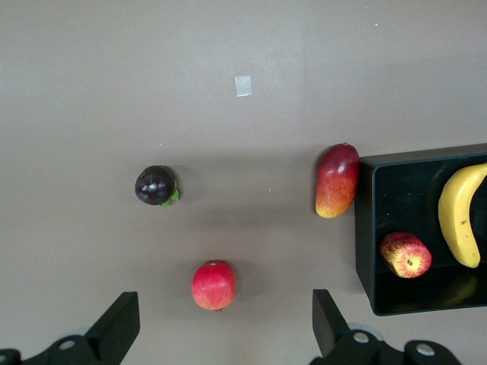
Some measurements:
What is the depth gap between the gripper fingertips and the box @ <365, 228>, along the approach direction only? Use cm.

About 29 cm.

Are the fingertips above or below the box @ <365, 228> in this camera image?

Below.

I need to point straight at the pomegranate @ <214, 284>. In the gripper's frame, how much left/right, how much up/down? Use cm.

Left 4 cm, down 13 cm.

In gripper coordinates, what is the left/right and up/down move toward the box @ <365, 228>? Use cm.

Right 19 cm, down 3 cm.

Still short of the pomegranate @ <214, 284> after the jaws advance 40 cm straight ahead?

No.

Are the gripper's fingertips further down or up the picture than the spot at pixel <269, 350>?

Up.

